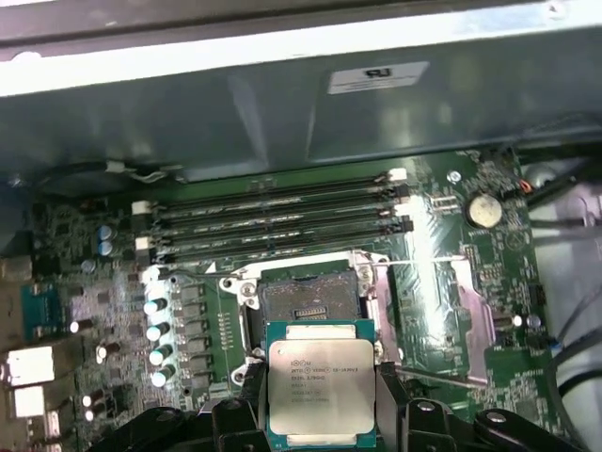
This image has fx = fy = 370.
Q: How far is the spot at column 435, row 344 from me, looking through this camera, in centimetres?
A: 22.6 centimetres
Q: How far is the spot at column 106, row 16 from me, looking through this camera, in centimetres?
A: 7.8 centimetres
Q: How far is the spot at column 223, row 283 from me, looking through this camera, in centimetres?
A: 22.6 centimetres
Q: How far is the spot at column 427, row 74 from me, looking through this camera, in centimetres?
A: 12.3 centimetres
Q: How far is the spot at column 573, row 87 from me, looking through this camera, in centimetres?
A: 15.6 centimetres
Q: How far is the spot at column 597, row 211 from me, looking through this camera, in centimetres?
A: 25.2 centimetres
